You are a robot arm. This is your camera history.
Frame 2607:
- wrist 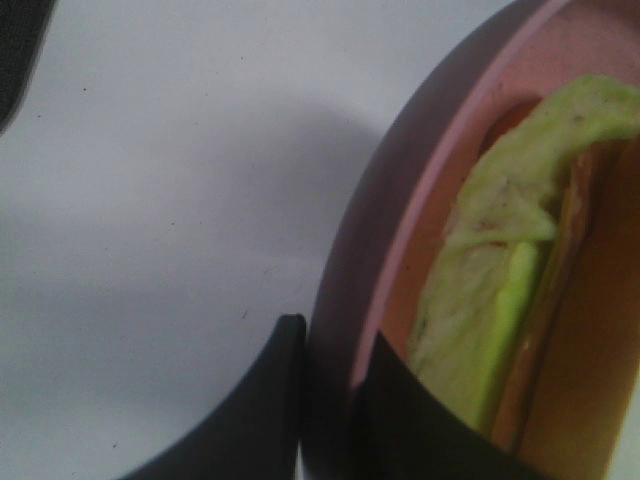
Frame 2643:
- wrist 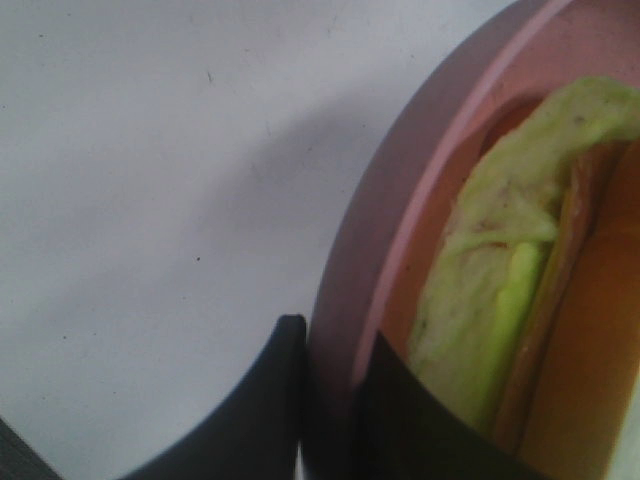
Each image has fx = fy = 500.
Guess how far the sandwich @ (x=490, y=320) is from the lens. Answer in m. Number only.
0.13
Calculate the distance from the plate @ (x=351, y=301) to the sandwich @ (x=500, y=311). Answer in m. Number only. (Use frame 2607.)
0.06
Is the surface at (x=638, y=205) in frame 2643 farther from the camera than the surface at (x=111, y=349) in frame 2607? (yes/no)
No.
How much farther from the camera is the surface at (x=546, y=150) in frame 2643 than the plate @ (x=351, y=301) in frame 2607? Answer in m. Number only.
0.04
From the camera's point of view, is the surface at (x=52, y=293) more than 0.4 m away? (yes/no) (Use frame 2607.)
No.
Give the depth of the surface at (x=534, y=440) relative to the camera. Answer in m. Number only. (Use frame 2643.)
0.12
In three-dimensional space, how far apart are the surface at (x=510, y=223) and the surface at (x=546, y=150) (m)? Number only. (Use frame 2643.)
0.02
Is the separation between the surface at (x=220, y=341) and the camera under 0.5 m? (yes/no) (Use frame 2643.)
Yes.
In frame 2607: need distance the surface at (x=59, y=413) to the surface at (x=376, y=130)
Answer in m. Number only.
0.23
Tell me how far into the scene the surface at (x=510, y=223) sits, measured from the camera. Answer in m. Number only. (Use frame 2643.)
0.13
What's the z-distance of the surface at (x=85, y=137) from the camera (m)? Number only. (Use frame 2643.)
0.23
